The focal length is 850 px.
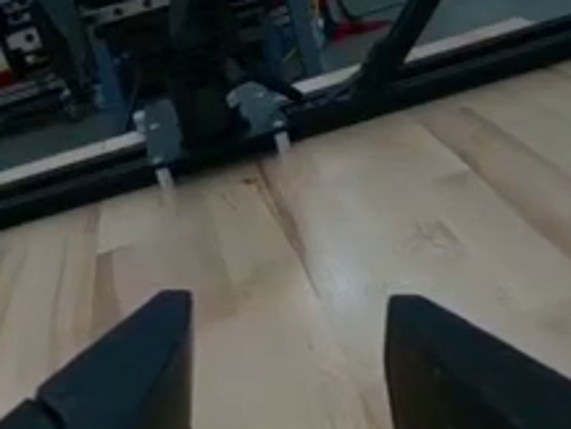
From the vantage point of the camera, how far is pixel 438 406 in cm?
8.8

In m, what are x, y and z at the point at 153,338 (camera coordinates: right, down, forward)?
(-0.014, 0.013, 0.090)

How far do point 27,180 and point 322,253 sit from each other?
1.224ft

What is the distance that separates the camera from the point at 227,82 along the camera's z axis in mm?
742

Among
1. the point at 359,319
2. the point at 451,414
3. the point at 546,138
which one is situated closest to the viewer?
the point at 451,414

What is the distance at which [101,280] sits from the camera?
604 millimetres

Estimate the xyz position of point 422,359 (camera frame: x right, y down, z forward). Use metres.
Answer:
(0.014, 0.015, 0.091)

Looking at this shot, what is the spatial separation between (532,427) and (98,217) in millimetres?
673

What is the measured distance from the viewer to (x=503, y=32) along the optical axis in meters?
0.850

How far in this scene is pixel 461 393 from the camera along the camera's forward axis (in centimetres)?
8.2

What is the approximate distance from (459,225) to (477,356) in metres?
0.473

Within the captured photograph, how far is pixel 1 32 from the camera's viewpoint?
1.778 feet

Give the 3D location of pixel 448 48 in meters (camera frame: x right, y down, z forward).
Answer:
(0.157, -0.162, 0.836)

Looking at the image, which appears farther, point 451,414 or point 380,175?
point 380,175

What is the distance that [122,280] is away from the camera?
1.954 ft

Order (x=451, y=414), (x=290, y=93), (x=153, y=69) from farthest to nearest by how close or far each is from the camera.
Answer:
(x=290, y=93)
(x=153, y=69)
(x=451, y=414)

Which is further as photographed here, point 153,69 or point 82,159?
point 82,159

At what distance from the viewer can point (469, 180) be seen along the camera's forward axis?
0.607 meters

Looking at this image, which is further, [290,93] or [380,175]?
[290,93]

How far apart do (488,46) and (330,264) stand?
1.245 ft

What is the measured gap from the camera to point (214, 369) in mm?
461

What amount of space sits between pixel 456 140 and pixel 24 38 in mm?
340

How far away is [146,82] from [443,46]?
30.7 centimetres
